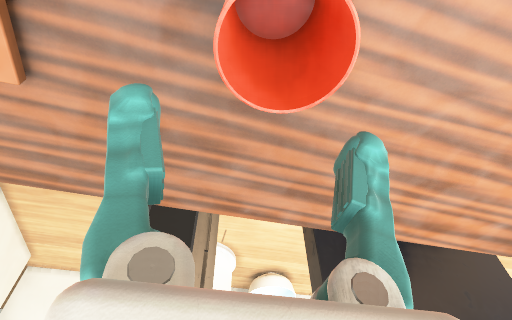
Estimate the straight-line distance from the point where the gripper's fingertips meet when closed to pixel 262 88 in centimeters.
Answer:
6.1

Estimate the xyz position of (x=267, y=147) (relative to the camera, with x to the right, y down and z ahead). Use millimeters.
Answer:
(12, -13, 311)

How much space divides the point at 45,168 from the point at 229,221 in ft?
4.429

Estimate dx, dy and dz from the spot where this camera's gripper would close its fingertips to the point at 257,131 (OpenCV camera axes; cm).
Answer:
(0.2, -1.6, 17.5)

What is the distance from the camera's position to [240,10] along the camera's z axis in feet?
0.702

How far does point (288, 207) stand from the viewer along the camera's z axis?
377mm

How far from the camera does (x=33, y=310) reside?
1757 mm

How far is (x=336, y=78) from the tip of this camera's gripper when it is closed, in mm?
62

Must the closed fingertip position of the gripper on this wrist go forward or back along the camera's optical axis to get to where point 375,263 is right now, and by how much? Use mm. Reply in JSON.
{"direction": "back", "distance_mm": 42}

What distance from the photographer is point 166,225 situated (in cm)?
68.0

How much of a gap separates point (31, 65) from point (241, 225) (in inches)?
58.34

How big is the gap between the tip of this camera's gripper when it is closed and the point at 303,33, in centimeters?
12.5

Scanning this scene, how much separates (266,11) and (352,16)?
0.326ft

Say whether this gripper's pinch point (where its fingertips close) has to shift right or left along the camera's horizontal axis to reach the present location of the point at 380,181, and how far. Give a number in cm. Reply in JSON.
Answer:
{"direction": "right", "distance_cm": 4.5}

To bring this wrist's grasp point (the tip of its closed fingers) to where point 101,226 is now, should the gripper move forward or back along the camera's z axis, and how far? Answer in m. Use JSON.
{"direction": "back", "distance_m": 0.054}

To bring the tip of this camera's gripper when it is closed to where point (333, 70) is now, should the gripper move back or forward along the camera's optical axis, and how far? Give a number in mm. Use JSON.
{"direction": "forward", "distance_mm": 39}

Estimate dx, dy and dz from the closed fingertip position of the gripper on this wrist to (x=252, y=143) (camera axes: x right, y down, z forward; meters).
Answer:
(-0.003, -0.005, 0.185)

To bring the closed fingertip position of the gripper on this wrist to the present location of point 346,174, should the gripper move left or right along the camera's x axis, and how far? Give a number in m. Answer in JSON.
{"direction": "right", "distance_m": 0.033}

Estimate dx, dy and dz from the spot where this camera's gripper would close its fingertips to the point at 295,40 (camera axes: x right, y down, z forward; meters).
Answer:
(0.029, -0.073, 0.094)

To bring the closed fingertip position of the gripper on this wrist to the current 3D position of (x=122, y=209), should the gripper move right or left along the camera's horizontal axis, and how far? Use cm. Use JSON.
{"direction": "left", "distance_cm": 3.2}
